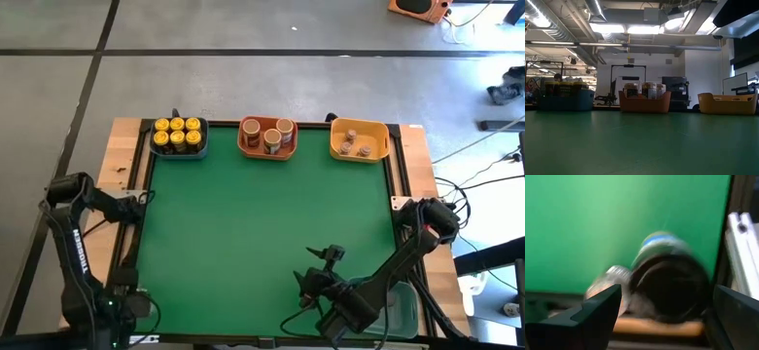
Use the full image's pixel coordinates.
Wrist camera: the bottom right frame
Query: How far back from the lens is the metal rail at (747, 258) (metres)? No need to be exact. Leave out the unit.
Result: 0.14
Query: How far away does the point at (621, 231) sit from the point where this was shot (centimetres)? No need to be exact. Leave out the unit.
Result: 18
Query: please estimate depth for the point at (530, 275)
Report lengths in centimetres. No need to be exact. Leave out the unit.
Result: 20
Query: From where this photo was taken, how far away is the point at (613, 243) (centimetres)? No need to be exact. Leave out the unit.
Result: 18
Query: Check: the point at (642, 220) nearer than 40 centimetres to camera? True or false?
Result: True
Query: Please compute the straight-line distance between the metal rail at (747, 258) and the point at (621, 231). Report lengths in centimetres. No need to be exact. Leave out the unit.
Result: 13
